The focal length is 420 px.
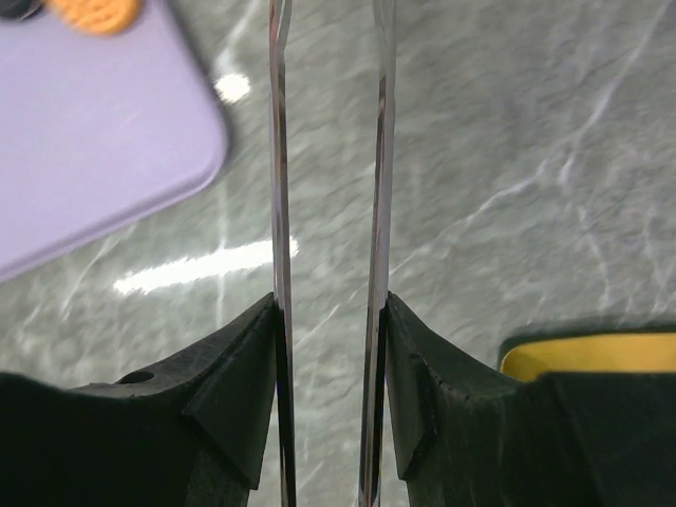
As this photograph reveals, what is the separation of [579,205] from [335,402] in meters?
0.230

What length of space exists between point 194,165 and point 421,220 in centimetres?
14.8

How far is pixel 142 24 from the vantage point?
22.5cm

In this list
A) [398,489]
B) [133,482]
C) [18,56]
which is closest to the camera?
[133,482]

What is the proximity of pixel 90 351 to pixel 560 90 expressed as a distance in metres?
0.368

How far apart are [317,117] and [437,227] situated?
0.343ft

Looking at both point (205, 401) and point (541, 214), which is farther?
point (541, 214)

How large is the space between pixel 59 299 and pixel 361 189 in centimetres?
22.8

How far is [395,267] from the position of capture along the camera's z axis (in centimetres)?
28.6

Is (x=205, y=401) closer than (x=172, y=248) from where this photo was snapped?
Yes

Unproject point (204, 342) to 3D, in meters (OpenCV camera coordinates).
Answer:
(-0.033, 0.022, 0.098)

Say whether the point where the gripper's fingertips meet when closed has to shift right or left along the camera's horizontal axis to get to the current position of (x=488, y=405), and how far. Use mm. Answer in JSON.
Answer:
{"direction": "right", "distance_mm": 20}

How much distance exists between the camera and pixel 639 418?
0.031 metres

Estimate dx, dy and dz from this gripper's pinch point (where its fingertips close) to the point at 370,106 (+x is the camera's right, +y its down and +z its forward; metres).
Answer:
(0.020, -0.104, 0.096)

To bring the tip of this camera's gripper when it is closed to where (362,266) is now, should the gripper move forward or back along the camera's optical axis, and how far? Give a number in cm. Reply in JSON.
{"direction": "forward", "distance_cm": 13.6}

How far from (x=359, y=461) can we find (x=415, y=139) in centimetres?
27.1

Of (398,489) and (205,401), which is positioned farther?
(398,489)

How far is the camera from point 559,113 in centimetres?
24.8

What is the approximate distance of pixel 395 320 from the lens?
0.115m

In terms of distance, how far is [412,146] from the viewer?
254mm

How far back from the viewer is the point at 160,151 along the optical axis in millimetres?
251

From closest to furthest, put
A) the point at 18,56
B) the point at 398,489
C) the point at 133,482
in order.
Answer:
the point at 133,482, the point at 18,56, the point at 398,489

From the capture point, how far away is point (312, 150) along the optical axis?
25.5cm

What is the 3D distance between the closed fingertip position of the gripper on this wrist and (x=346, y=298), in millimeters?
146

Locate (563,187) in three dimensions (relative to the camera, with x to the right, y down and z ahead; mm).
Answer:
(140, -41, 266)

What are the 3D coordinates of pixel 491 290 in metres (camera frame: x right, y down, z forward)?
(0.103, 0.028, 0.294)

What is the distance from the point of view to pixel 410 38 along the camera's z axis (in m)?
0.231
